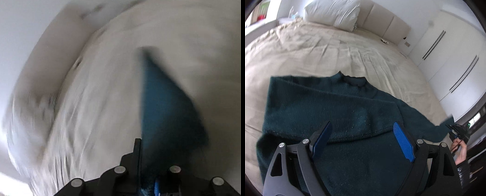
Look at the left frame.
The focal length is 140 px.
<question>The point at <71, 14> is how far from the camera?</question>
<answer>189 cm</answer>
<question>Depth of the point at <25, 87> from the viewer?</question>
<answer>164 cm</answer>
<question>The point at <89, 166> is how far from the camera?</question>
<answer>28 cm</answer>
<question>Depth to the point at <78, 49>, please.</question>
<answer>198 cm</answer>
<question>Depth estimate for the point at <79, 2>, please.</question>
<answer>195 cm</answer>
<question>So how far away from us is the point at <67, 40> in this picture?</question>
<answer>190 cm</answer>
